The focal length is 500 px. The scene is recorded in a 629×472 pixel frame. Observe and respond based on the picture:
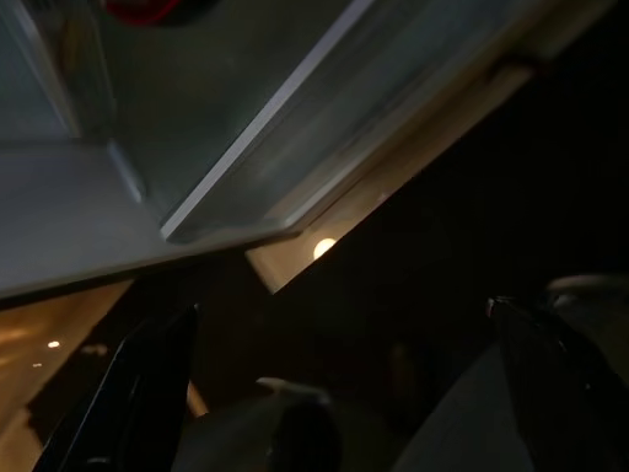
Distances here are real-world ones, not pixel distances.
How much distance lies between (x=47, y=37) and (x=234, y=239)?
287 millimetres

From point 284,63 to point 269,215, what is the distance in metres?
0.280

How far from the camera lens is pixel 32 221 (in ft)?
1.289

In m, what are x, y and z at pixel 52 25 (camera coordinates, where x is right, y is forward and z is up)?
(-0.205, 0.381, 0.165)

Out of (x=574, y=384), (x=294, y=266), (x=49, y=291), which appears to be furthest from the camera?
(x=294, y=266)

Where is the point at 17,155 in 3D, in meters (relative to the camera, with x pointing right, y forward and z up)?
(-0.252, 0.415, 0.068)

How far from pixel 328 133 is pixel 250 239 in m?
0.179

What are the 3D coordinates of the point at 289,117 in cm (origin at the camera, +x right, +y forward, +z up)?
(-2.3, 44.8, 10.7)

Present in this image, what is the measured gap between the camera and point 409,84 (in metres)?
0.510

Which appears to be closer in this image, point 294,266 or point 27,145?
point 27,145

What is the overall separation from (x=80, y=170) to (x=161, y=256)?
11.0 centimetres

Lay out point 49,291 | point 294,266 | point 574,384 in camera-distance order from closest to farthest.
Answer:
point 574,384, point 49,291, point 294,266

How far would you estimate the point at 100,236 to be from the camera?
0.432 metres

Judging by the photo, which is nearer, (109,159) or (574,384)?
(574,384)

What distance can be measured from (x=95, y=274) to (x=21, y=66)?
0.207m

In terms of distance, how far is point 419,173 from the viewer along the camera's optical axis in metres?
0.690

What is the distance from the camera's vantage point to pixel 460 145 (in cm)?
65.9

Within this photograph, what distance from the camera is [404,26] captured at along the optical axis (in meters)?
0.421

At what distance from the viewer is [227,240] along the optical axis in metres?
0.577

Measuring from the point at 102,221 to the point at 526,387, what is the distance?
0.423 meters

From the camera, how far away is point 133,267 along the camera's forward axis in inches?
18.09

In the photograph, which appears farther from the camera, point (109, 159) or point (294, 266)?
point (294, 266)

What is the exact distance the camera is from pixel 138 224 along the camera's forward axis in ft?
1.562
